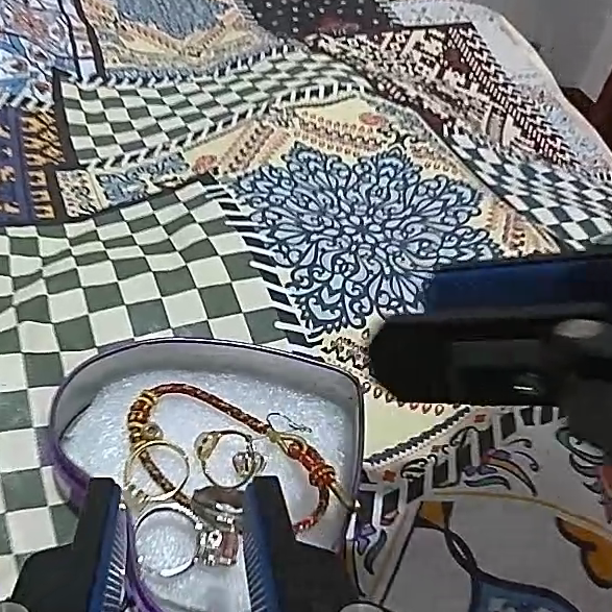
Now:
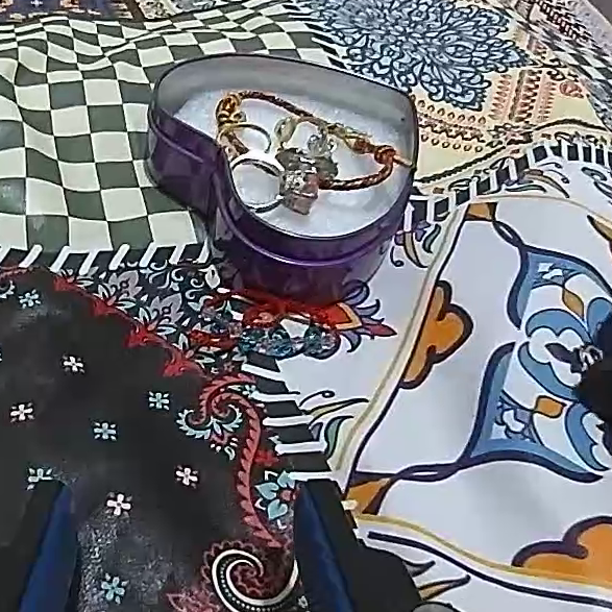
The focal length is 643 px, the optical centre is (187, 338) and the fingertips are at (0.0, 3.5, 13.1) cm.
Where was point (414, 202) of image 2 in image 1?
[360, 496]
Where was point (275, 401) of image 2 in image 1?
out of view
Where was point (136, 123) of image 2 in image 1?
[42, 415]
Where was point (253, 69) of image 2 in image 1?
[171, 353]
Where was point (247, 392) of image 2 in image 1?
out of view
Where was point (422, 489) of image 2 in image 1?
out of view
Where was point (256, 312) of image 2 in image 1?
out of view
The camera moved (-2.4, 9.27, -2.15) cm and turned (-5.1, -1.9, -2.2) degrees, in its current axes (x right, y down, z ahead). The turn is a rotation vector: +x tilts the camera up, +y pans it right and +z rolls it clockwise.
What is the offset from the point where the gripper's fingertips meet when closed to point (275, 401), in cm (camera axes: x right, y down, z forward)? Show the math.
Same point in image 1: out of view, so can't triangulate
Estimated depth ≈ 18.6 cm
Right of the camera = (x - centre x) * depth / focal length = (275 - 187) * 18.6 / 643 = 2.5 cm
Down from the camera = (y - centre y) * depth / focal length = (401 - 338) * 18.6 / 643 = 1.8 cm
Offset = (right, down, depth) - fingertips = (2.5, 1.8, 18.6) - (0.0, 3.5, 13.1) = (2.5, -1.7, 5.5) cm
Between the fingers? no
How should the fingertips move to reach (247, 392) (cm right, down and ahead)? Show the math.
Same point in image 1: out of view, so can't triangulate
Estimated depth ≈ 18.9 cm
Right of the camera = (x - centre x) * depth / focal length = (247 - 187) * 18.9 / 643 = 1.8 cm
Down from the camera = (y - centre y) * depth / focal length = (392 - 338) * 18.9 / 643 = 1.6 cm
Offset = (right, down, depth) - fingertips = (1.8, 1.6, 18.9) - (0.0, 3.5, 13.1) = (1.8, -1.9, 5.8) cm
Between the fingers? no
